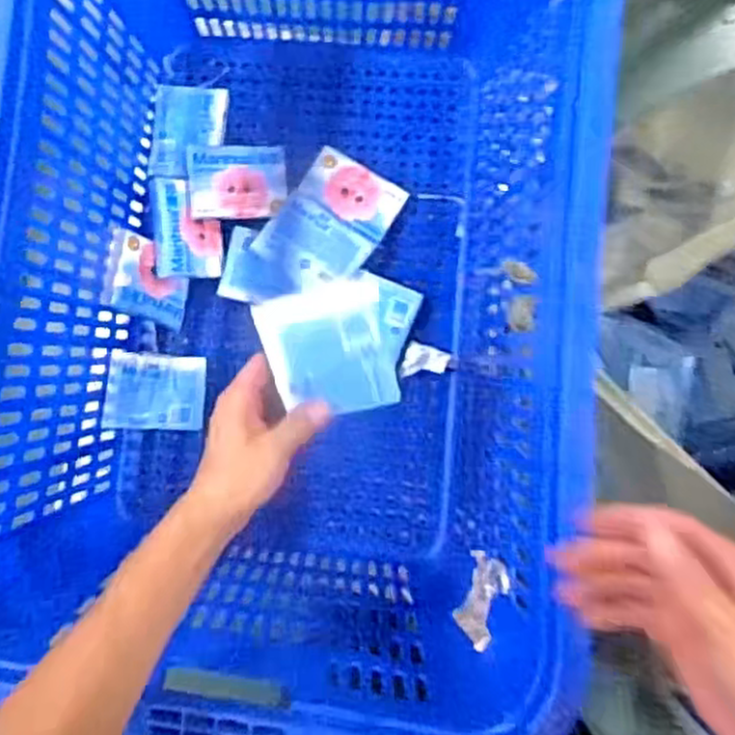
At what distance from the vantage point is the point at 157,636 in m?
0.51

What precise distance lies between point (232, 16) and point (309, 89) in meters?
0.14

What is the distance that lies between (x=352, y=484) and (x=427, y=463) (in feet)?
0.31

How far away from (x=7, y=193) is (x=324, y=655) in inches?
18.81

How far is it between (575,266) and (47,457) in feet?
1.75

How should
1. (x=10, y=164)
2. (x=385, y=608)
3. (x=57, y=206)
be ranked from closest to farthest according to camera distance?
(x=10, y=164), (x=57, y=206), (x=385, y=608)

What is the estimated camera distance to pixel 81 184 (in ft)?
2.43

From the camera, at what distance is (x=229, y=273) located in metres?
0.92

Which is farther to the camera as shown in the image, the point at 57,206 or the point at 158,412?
the point at 158,412

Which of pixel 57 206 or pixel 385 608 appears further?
pixel 385 608

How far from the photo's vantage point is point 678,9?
1.69 m

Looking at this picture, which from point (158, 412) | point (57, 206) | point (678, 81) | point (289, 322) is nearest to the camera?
point (289, 322)

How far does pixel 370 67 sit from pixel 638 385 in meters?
0.51

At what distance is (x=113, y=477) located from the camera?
932 millimetres

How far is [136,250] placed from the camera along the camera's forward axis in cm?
85.6

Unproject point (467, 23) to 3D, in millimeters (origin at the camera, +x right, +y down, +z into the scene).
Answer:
(120, -415, 877)

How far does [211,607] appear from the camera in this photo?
2.454 ft

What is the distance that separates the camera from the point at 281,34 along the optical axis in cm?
92.5

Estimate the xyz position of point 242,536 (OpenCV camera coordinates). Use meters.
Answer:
(-0.153, 0.199, 0.920)

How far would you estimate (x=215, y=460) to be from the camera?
1.826 feet

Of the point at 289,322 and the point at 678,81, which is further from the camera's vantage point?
the point at 678,81

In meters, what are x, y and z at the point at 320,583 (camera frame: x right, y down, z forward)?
(-0.055, 0.230, 0.852)

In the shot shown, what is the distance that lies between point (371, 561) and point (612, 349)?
1.207ft
